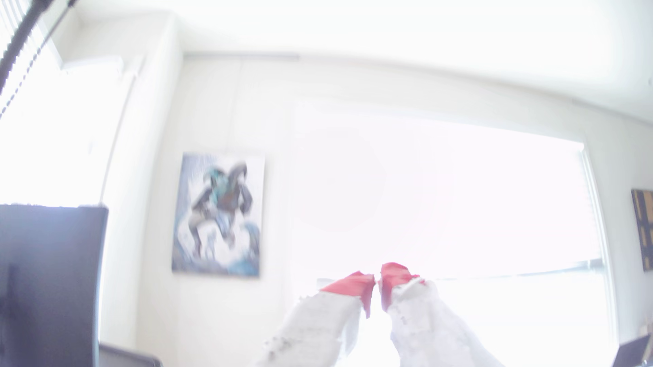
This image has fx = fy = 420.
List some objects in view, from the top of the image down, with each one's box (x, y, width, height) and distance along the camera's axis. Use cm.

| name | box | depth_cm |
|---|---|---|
| white window blind | [291, 103, 322, 264] | 173.0 |
| abstract canvas painting | [172, 153, 93, 123] | 167.8 |

